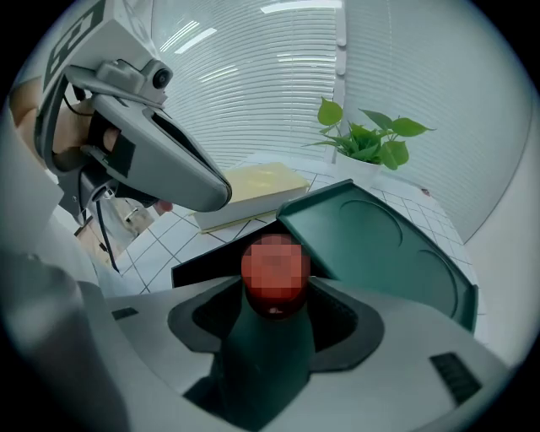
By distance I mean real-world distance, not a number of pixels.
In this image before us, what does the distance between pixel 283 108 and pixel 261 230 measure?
0.510 meters

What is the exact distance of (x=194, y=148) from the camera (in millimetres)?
84

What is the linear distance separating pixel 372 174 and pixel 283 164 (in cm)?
20.5

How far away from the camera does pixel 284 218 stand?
13.7 centimetres

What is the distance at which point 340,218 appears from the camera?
135 millimetres

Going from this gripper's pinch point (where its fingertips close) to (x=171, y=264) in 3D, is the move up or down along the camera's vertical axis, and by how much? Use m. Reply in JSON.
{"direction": "down", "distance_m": 0.023}

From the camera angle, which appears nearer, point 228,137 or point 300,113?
point 300,113

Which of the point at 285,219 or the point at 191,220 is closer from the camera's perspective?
the point at 285,219

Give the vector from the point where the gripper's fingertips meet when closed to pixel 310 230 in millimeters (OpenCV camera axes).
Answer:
(46, -38, 17)

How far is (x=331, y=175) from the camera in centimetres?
35.9

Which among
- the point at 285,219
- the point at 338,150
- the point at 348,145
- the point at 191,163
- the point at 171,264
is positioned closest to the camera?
the point at 191,163

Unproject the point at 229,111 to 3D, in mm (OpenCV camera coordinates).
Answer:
(-196, -488, 482)

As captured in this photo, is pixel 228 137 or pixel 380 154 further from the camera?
pixel 228 137

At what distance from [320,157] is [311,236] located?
0.467 metres

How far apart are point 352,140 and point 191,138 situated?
0.876 feet

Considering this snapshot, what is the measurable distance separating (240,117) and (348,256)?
2.134ft

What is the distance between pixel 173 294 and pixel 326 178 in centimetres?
39.5

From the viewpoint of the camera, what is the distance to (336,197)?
0.160 m

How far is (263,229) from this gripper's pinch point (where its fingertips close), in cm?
5.0

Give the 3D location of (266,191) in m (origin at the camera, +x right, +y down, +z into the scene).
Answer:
(-0.008, -0.042, 0.217)

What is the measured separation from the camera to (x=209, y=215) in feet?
0.647

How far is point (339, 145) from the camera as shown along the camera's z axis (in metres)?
0.234

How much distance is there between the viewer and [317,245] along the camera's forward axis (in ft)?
0.363

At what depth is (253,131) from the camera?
0.510m

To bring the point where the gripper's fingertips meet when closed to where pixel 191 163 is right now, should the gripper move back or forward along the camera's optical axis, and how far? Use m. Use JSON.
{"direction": "back", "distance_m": 0.045}

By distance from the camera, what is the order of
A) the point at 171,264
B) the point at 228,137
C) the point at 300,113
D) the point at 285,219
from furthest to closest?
the point at 228,137 → the point at 300,113 → the point at 171,264 → the point at 285,219

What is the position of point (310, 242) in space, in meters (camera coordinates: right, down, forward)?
(0.037, 0.024, 0.113)
